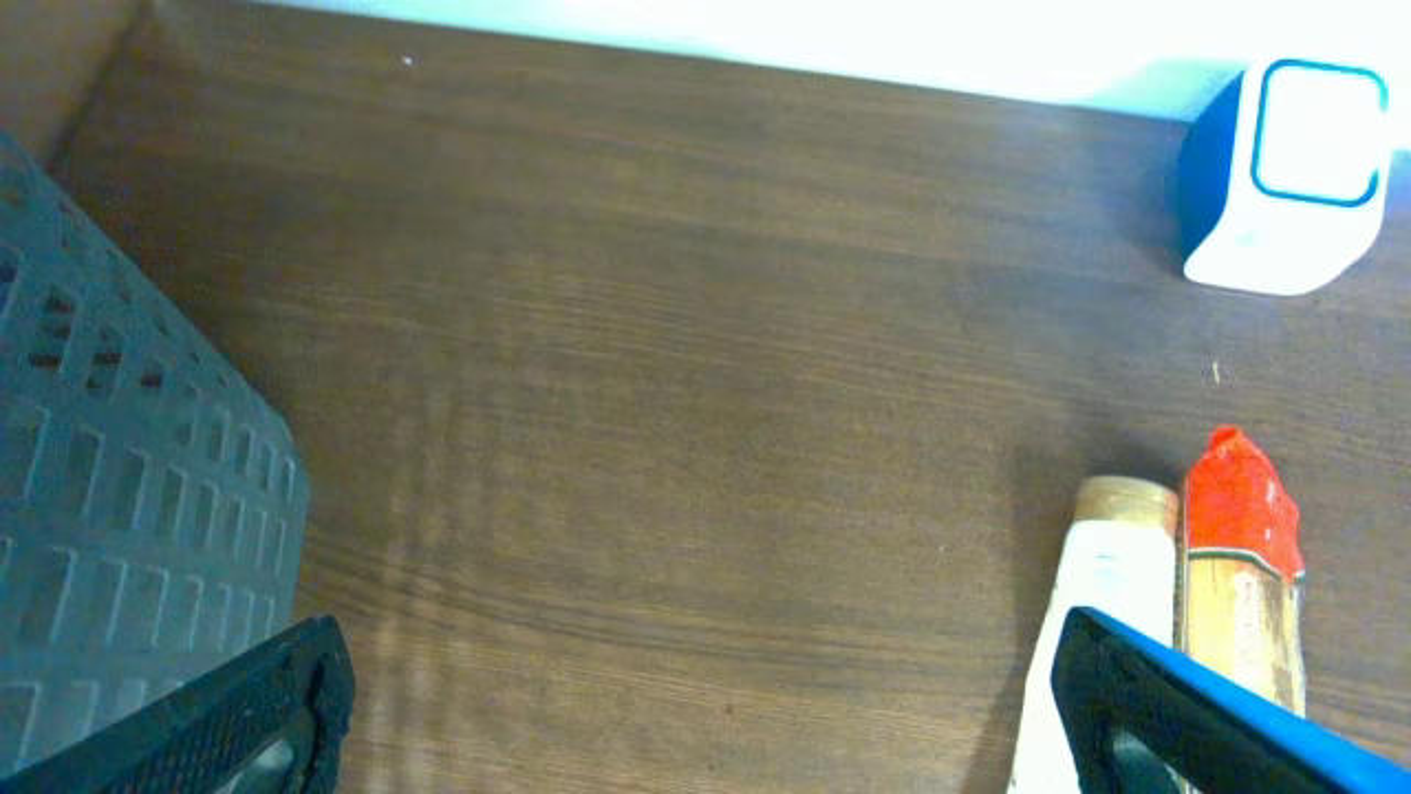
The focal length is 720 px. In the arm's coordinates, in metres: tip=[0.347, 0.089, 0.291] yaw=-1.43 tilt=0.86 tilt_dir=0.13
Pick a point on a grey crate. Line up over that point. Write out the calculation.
Grey crate: at (155, 486)
Spot straight below the gripper: (694, 690)
Gap right in the picture ≈ -0.203 m
Gap up in the picture ≈ 0.064 m
Picture right, in the arm's axes = (cos(yaw), sin(yaw)) = (cos(-1.43), sin(-1.43)) = (0.140, -0.990)
Picture up, in the arm's axes = (-sin(yaw), cos(yaw)) = (0.990, 0.140)
Move = gap right · picture right + gap up · picture up = -0.203 · (0.140, -0.990) + 0.064 · (0.990, 0.140) = (0.035, 0.210) m
Goal = tip + move = (0.347, 0.089) + (0.035, 0.210) = (0.382, 0.299) m
Length of the move = √(0.035² + 0.210²) = 0.213 m
Lined up to begin with (within 0.02 m)? 0.213 ≥ 0.02, so no
